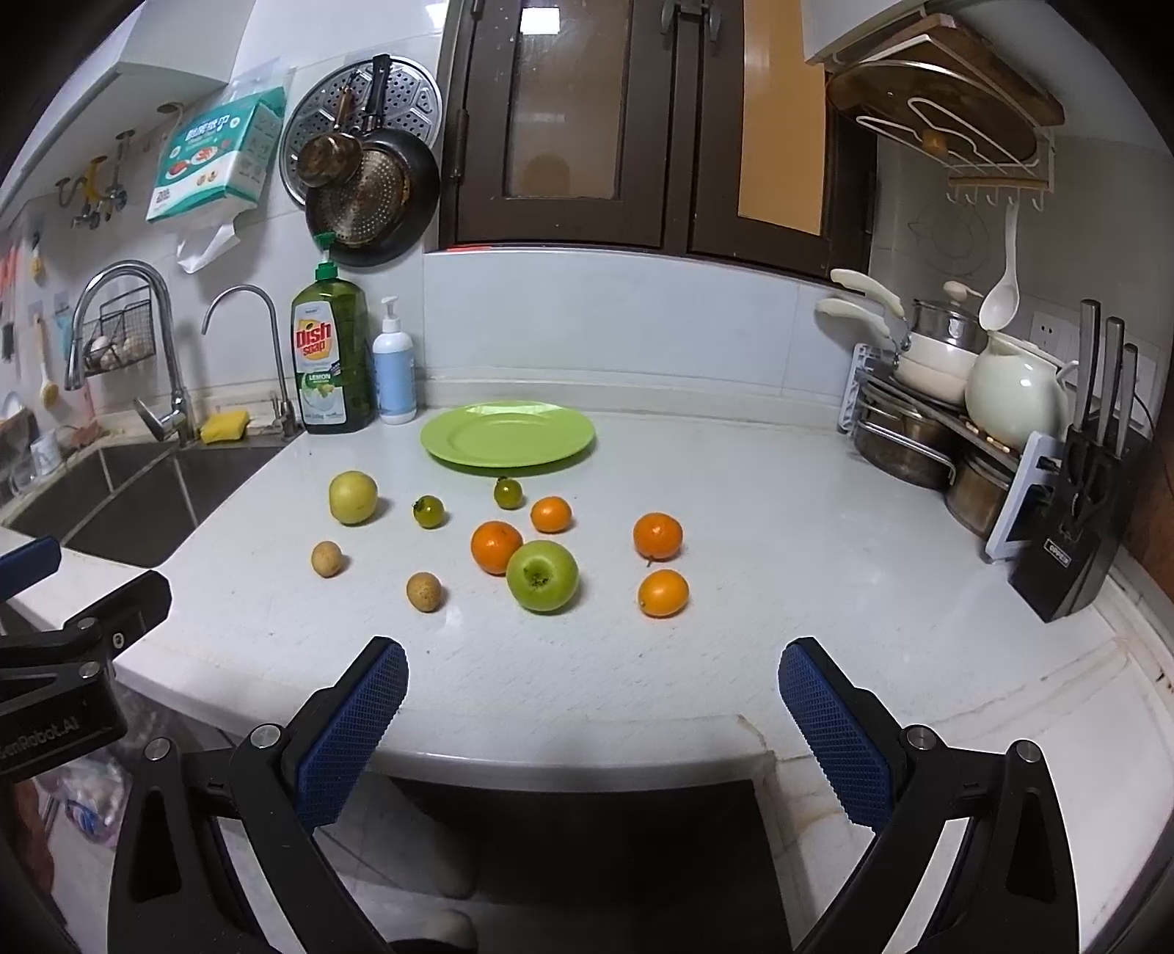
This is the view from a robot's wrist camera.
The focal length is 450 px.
Question: Judging by the image, how wide do you think the apple is?
A) 0.03 metres B) 0.01 metres C) 0.05 metres
Answer: C

Question: For this image, determine the depth of the apple.
A) 0.30 metres B) 0.03 metres C) 0.06 metres D) 0.13 metres
Answer: A

Question: Distance between the green plate @ (x=499, y=435) and the apple @ (x=544, y=571) please
A) 0.16 metres B) 0.08 metres C) 0.32 metres D) 0.66 metres
Answer: C

